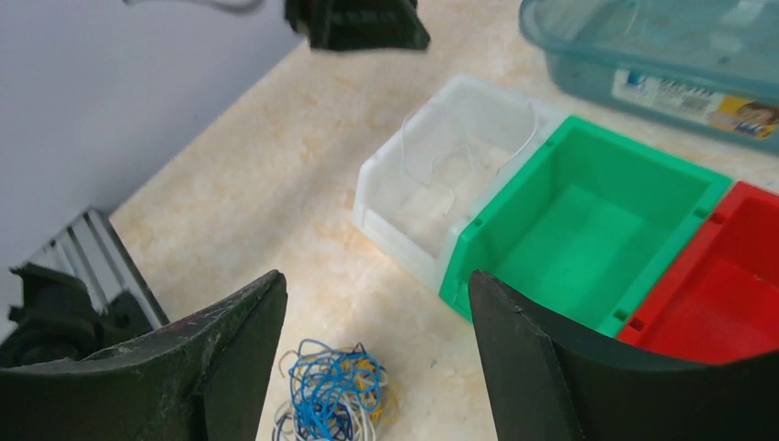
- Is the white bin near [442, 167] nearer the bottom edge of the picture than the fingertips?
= no
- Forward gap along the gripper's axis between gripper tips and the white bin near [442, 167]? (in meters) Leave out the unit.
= 0.246
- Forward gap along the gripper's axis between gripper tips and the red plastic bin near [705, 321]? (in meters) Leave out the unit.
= 0.050
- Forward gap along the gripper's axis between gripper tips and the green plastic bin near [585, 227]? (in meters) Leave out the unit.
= 0.143
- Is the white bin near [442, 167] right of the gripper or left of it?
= right
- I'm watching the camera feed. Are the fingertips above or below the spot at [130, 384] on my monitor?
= above
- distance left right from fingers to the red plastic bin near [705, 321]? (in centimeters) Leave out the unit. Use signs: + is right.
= +23.6
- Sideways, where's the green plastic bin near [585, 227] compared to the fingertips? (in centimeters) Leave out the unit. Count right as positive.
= +17.9
